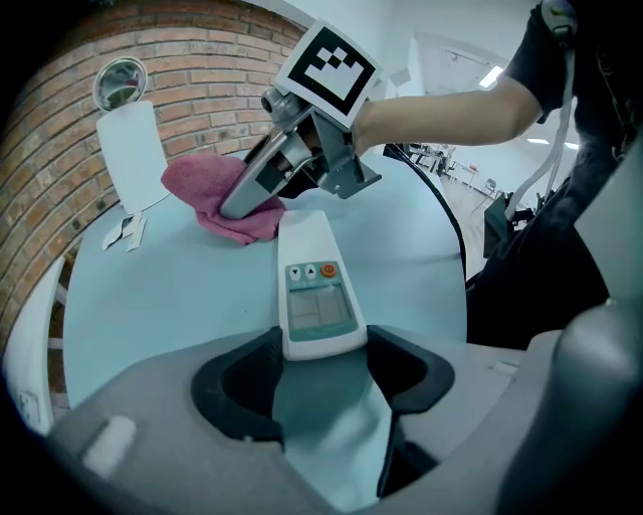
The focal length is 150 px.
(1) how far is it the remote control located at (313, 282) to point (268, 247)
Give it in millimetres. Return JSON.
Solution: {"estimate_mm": 77}
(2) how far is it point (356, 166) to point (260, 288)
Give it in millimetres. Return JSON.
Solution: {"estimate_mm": 157}
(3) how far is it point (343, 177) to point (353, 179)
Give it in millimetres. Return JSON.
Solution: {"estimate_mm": 13}
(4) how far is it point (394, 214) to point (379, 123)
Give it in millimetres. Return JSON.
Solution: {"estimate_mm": 154}
